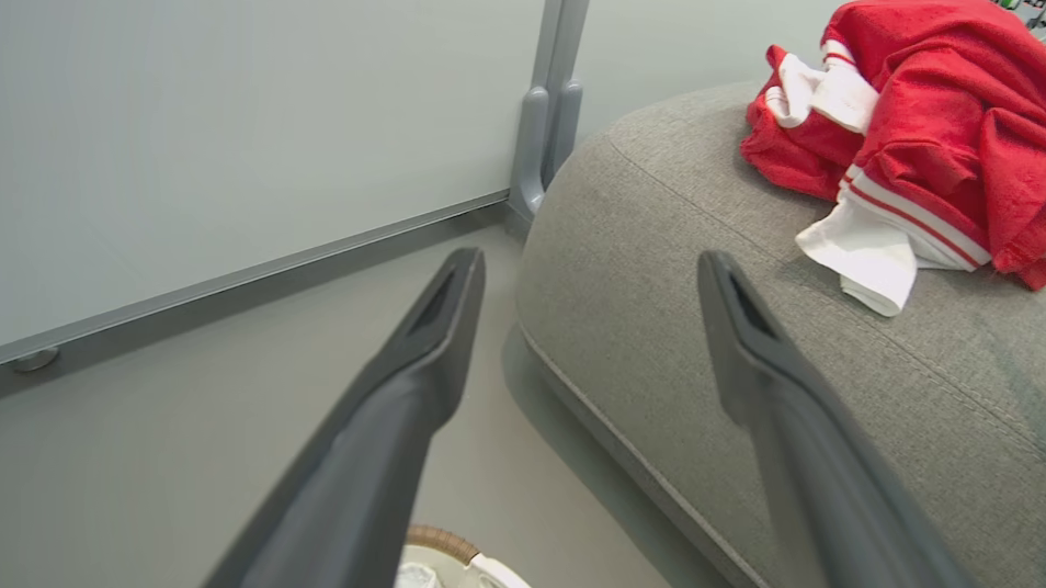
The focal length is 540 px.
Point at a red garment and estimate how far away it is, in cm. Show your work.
Pixel: (991, 119)
Opposite edges: (893, 223), (994, 5)
Size in the image = sqrt((994 - 893)**2 + (223 - 5)**2) = 240 px
Physical size ~ 14.5 cm
Distance = focal length * physical size / size in the image = 540 * 14.5 / 240 = 32.6 cm
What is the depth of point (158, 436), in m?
0.475
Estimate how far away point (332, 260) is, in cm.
69.3
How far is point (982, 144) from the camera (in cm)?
30.1
